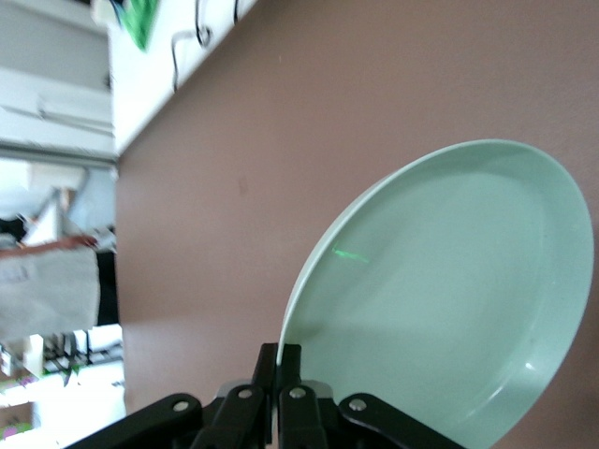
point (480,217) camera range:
161 millimetres.
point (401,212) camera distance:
149 millimetres.
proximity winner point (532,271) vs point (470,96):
Point (532,271).
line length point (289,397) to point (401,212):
82 millimetres.
